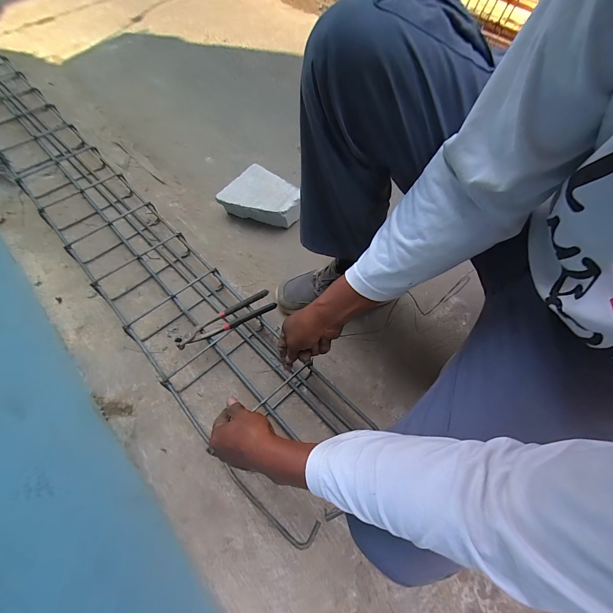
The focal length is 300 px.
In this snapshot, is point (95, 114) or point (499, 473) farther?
point (95, 114)

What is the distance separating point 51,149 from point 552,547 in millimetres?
1494

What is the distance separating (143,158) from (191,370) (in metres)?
0.773

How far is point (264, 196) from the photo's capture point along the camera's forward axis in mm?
816

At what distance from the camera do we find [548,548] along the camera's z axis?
194 mm

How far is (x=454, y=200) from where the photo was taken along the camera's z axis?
1.079ft

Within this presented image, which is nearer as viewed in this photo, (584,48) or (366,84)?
(584,48)

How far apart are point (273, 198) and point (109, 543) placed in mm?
785

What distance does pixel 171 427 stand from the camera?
60.8cm

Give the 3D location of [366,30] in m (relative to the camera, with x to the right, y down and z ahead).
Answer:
(0.058, -0.267, 0.292)

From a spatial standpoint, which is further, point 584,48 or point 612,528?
point 584,48

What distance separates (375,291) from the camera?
1.346ft

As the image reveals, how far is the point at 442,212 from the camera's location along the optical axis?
0.343 meters

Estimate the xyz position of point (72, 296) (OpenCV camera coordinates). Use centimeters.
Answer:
(-58.6, -2.5, 75.6)

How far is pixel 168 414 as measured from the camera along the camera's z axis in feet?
2.035

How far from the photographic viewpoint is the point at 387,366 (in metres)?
0.672

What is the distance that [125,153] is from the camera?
3.375ft

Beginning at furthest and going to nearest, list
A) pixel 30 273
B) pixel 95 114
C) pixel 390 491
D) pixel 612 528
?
pixel 95 114 → pixel 30 273 → pixel 390 491 → pixel 612 528

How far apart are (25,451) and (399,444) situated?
63.1 cm

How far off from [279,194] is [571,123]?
26.10 inches

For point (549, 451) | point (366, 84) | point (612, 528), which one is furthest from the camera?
point (366, 84)

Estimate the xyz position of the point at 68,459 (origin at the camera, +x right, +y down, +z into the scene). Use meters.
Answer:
(-0.426, 0.274, 0.541)

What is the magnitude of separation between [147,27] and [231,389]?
5.589ft
